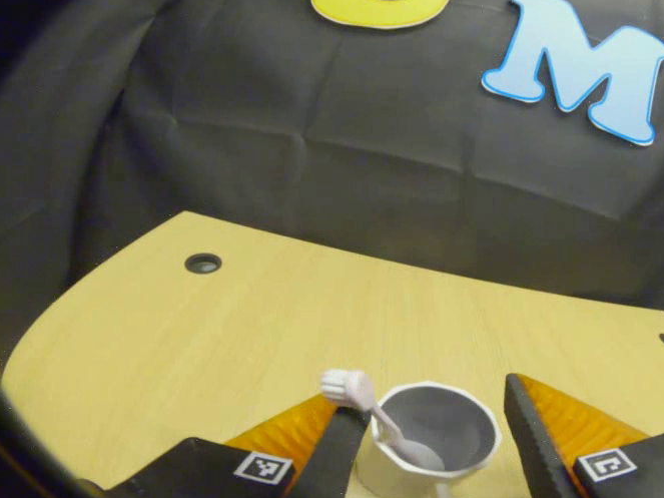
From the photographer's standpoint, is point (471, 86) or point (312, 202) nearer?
point (471, 86)

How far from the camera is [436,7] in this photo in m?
0.481

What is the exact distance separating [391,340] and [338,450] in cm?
30.7

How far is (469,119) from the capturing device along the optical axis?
0.551m

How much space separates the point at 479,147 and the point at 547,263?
345mm

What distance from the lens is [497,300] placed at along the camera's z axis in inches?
20.67

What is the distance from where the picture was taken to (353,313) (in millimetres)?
440

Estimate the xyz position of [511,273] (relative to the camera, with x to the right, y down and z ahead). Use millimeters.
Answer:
(406, 66, 647)

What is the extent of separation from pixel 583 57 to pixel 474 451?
80.4 cm

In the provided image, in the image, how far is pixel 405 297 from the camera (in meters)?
0.502

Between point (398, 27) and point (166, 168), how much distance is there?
2.334 ft

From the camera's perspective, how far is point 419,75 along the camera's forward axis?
549 millimetres

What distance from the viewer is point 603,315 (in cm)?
48.6

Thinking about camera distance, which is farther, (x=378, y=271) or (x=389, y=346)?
(x=378, y=271)

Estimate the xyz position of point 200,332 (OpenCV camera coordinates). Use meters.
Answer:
(-0.164, 0.109, 0.352)

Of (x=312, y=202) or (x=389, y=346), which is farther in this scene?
(x=312, y=202)

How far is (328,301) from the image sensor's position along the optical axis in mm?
460
